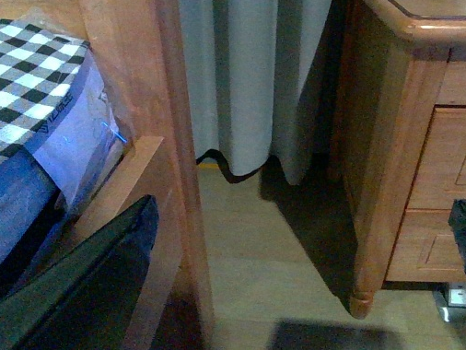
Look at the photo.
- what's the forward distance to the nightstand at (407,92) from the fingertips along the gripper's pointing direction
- approximately 25.8 centimetres
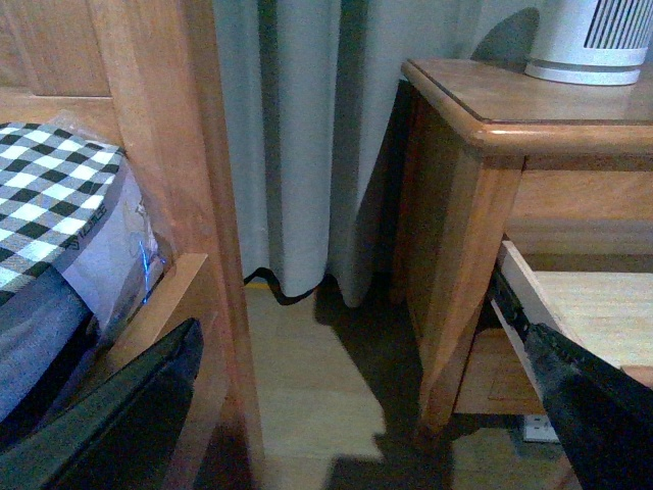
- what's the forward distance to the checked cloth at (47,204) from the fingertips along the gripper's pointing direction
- approximately 13.1 centimetres
